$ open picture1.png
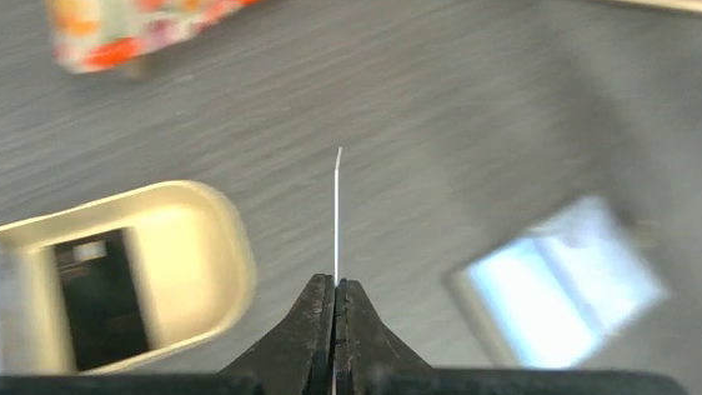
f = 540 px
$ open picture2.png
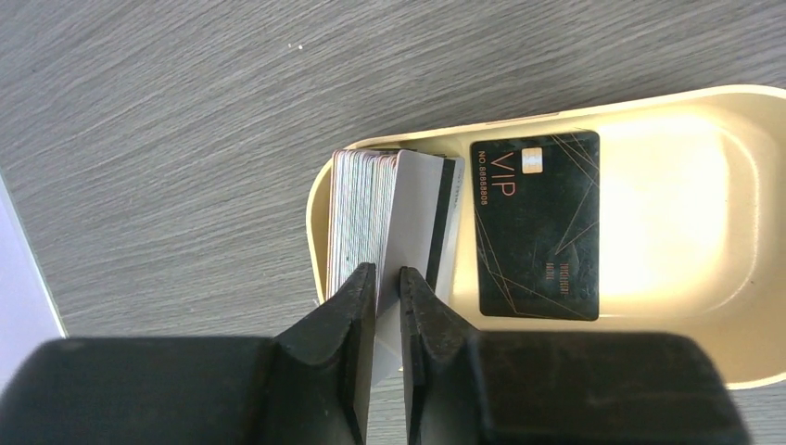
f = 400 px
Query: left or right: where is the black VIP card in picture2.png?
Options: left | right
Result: right
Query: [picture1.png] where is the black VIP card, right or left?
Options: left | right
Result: left
